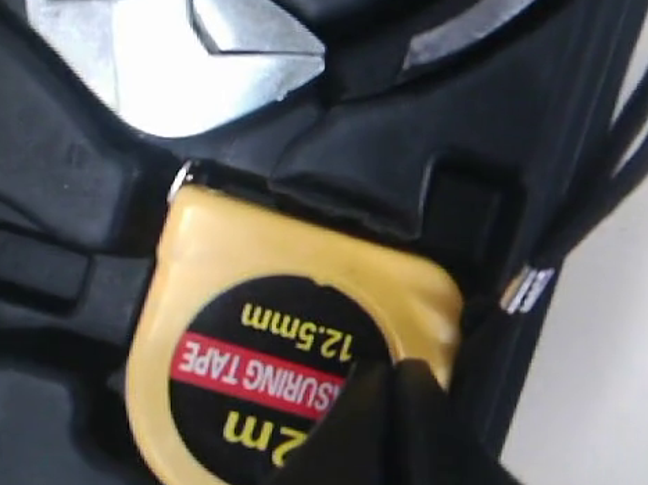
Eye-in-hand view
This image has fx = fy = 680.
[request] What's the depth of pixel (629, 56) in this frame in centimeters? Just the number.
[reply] 12
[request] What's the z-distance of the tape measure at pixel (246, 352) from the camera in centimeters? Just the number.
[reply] 12
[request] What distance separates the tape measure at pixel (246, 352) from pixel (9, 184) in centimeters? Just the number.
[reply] 5
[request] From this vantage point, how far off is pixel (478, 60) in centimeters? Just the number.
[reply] 12
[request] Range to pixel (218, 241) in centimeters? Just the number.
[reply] 12
